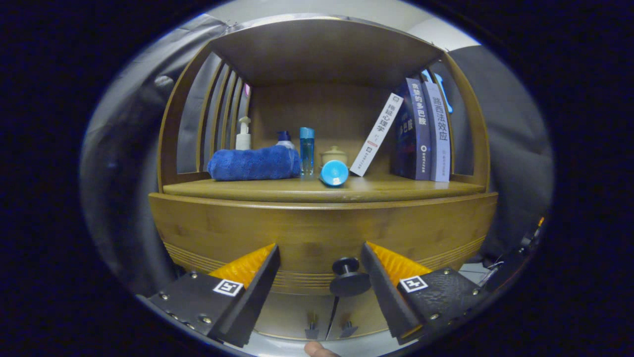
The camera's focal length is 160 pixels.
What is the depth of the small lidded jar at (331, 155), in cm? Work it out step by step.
True size ≈ 6.5 cm
Edge pixels: (320, 156), (346, 154)
Apparent size = √((346 − 320)² + (156 − 154)²) = 26 px
Distance = focal length × true size ÷ apparent size = 160 × 6.5 ÷ 26 = 40.0 cm
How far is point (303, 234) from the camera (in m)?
0.15
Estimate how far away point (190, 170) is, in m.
0.46
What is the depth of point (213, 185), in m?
0.19
